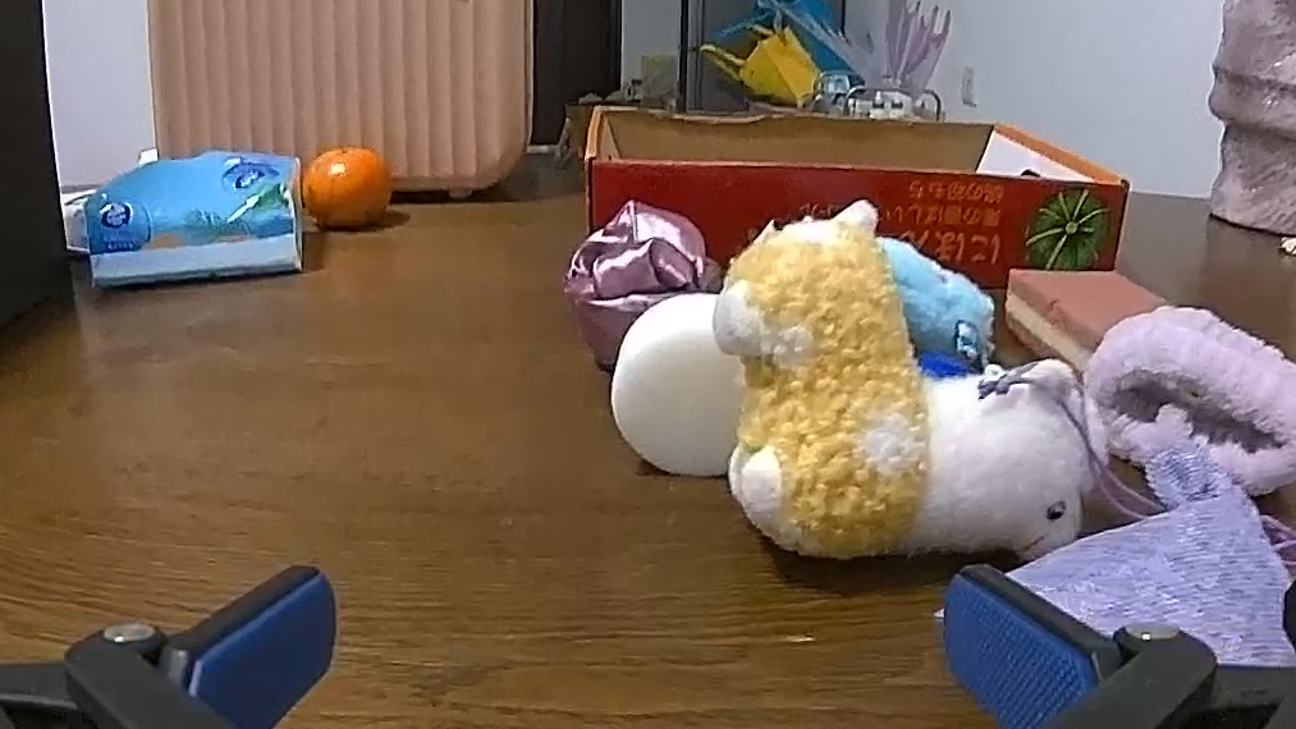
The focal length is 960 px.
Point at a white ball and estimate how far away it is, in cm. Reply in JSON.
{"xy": [672, 376], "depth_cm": 32.8}
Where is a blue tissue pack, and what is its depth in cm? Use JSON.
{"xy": [210, 215], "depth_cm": 51.9}
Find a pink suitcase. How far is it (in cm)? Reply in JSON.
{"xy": [316, 18], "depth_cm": 65.7}
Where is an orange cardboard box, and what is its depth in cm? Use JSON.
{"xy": [984, 197], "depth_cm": 52.3}
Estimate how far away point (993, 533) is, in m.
0.27
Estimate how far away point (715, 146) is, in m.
0.73
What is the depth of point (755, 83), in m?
2.91
